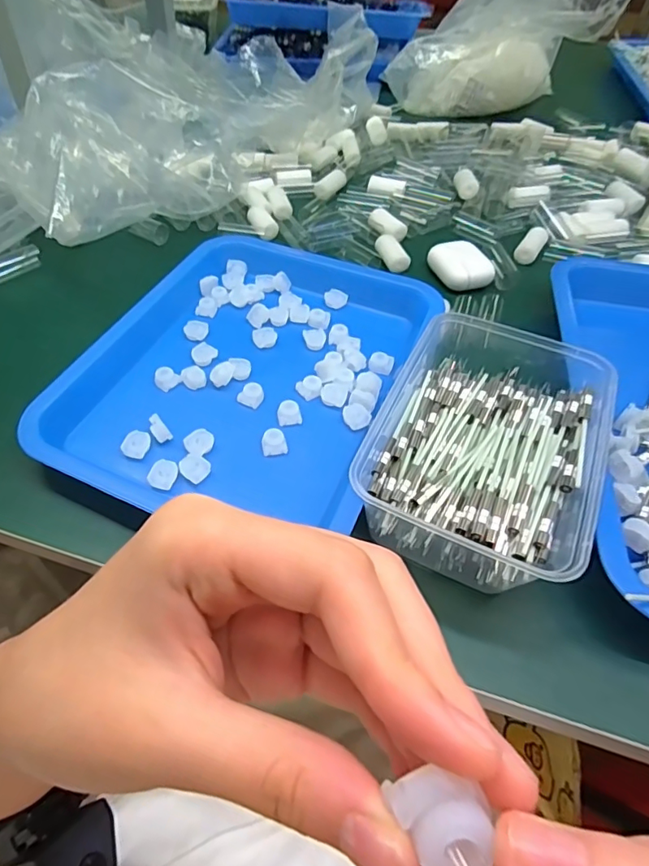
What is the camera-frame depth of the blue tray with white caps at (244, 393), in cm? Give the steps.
Edges: (20, 417), (361, 503)
True size parallel to the image plane ≈ 26.6 cm
Size in the image = √((361 − 20)² + (503 − 417)²) = 352 px
Focal length ≈ 500 px
Distance = focal length × true size ÷ size in the image = 500 × 26.6 ÷ 352 = 37.8 cm
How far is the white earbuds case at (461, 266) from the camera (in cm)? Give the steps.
Edges: (428, 266), (494, 266)
True size parallel to the image plane ≈ 6.0 cm
Size in the image = 494 − 428 = 66 px
Distance = focal length × true size ÷ size in the image = 500 × 6.0 ÷ 66 = 45.5 cm
